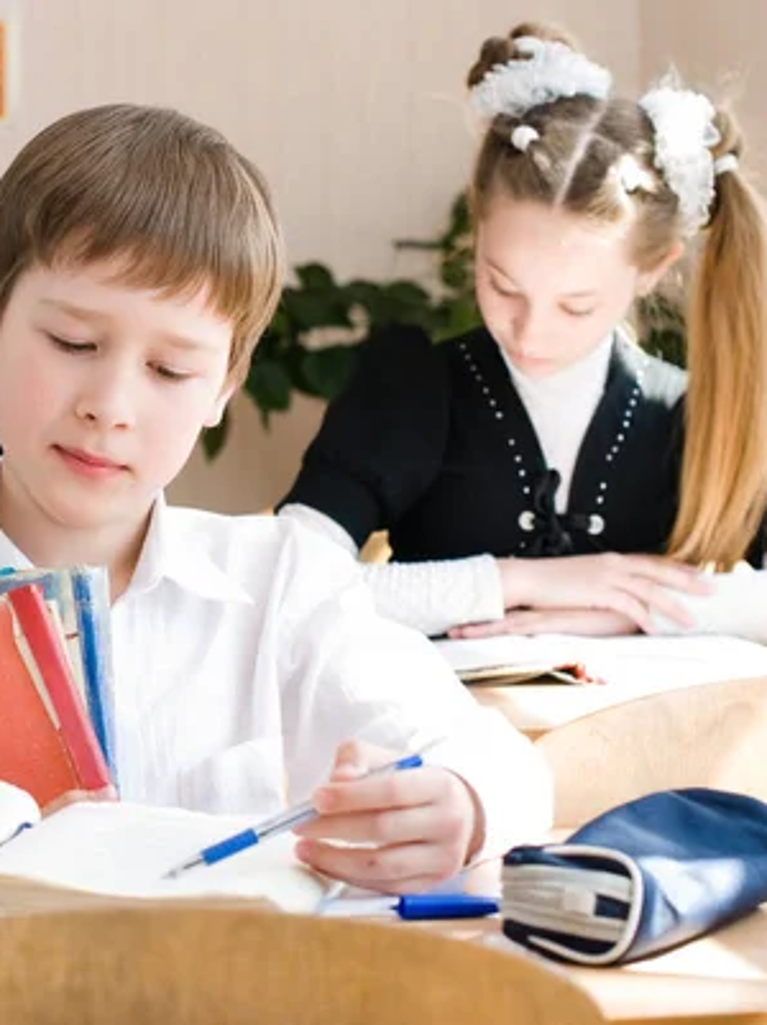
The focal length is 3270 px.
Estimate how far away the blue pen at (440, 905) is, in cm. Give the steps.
Edges: (393, 907), (499, 906)
True size across the line of sight: about 4.8 cm
Size in the image = sqrt((499 - 393)^2 + (907 - 906)^2) = 106 px
Depth = focal length * true size / size in the image = 3270 * 4.8 / 106 = 148.1 cm
